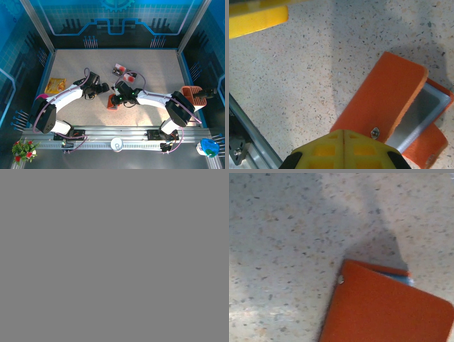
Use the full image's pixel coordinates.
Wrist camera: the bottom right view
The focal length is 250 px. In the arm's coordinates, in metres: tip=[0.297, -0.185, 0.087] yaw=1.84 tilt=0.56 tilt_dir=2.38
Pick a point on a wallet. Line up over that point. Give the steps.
Wallet: at (380, 328)
Where the gripper would land: (275, 257)
Error right in the picture ~ 0.055 m
Error up in the picture ~ -0.043 m
Picture right, in the arm's axes = (cos(yaw), sin(yaw)) = (cos(1.84), sin(1.84)) = (-0.266, 0.964)
Picture up, in the arm's axes = (-sin(yaw), cos(yaw)) = (-0.964, -0.266)
Move = error right * picture right + error up * picture up = 0.055 * (-0.266, 0.964) + (-0.043) * (-0.964, -0.266) = (0.027, 0.064) m
Target = tip + move = (0.297, -0.185) + (0.027, 0.064) = (0.324, -0.121) m
Distance to move = sqrt(0.027**2 + 0.064**2) = 0.069 m
Lined up before moving (within 0.02 m)? 0.069 >= 0.02, so no
